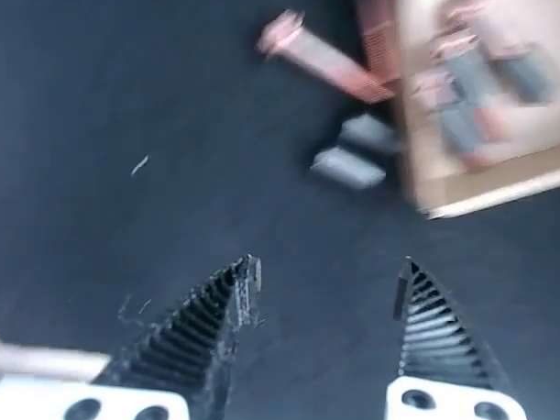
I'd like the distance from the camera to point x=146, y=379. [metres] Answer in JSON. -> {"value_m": 0.085}
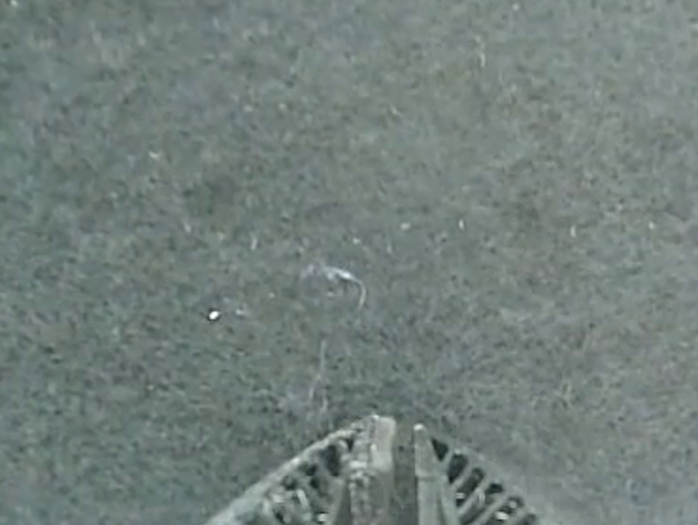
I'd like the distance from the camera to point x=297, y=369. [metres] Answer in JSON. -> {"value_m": 0.155}
